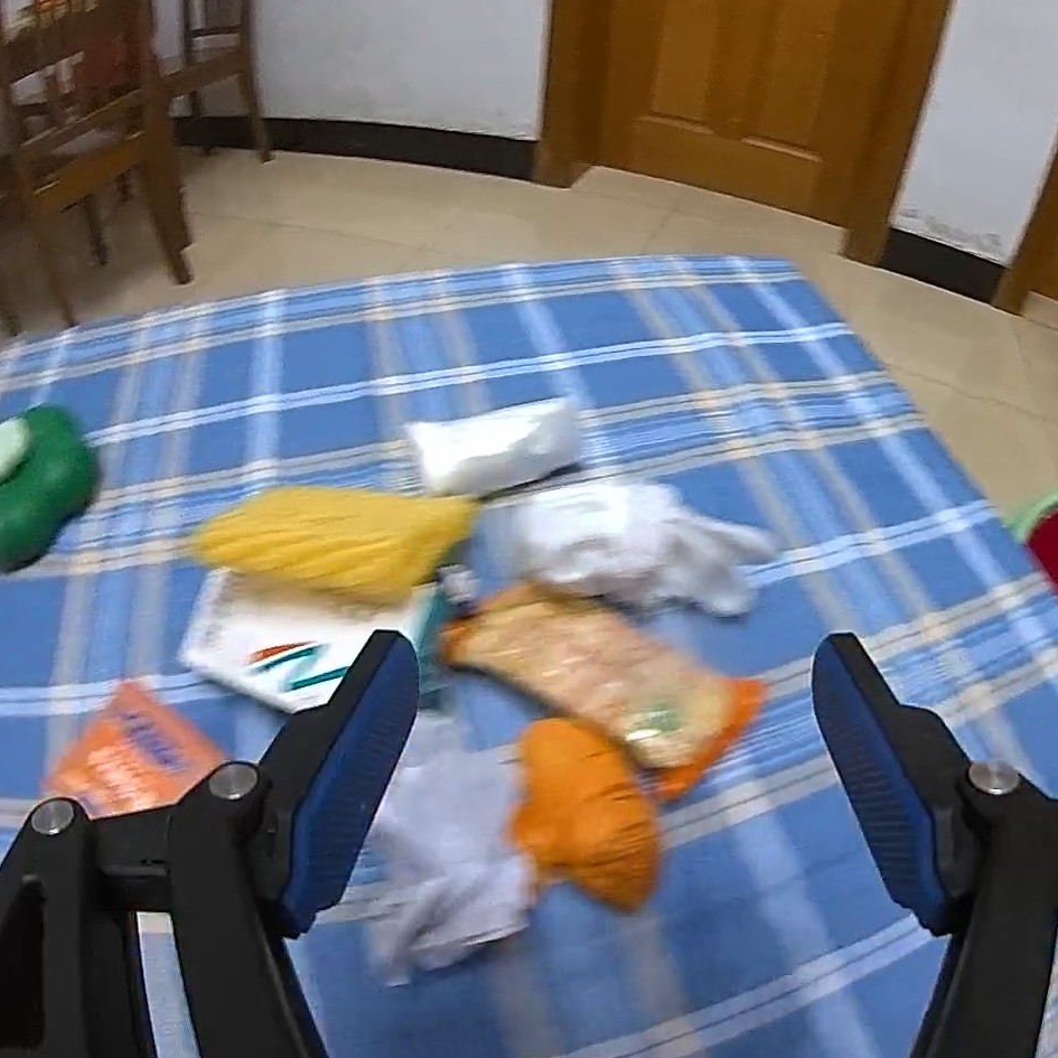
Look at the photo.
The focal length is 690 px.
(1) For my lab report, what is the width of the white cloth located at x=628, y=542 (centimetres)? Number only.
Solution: 4.2
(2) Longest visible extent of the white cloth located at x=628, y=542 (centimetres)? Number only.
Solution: 8.4
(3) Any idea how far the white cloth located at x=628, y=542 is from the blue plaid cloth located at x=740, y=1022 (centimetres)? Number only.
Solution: 16.0
